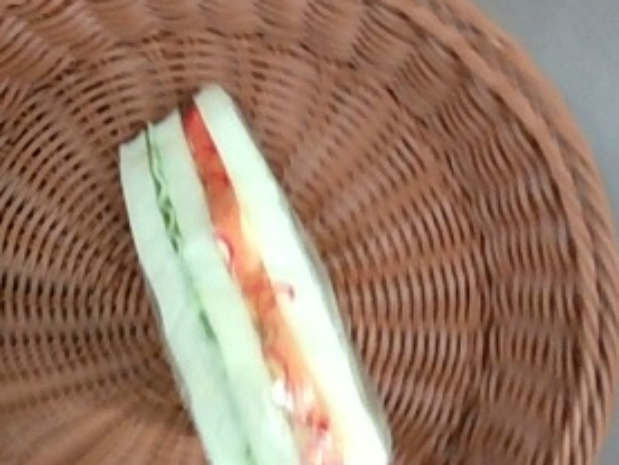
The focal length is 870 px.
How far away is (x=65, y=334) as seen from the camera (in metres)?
0.340

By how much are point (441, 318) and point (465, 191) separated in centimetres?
5.2

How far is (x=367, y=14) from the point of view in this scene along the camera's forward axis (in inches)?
11.69

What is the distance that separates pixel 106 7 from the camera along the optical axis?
0.300 metres

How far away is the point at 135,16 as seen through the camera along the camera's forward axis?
31.1 centimetres

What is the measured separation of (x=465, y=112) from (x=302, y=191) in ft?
0.223

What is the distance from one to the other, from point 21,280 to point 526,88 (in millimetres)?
202

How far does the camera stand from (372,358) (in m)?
0.346

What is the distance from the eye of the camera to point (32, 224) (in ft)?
1.094

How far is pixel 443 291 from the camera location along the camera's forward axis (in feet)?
1.137

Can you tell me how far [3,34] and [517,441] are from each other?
0.240 metres

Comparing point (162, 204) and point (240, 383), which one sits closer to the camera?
point (240, 383)

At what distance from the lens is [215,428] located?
0.821 feet

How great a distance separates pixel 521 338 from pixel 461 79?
0.106 metres

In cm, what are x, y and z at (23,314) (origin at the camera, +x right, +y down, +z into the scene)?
(-11.2, 3.2, 34.0)

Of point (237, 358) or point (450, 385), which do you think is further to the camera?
point (450, 385)

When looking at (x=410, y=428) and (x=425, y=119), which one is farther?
(x=410, y=428)

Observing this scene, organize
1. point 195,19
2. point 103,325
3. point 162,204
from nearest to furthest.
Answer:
point 162,204, point 195,19, point 103,325

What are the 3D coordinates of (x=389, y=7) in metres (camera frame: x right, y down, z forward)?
(0.027, -0.075, 0.289)

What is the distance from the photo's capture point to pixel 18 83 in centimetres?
31.9

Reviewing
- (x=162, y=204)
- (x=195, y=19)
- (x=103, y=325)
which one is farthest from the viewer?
(x=103, y=325)

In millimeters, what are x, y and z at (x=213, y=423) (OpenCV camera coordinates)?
(-28, 55, 251)

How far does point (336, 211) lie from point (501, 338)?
3.35 inches
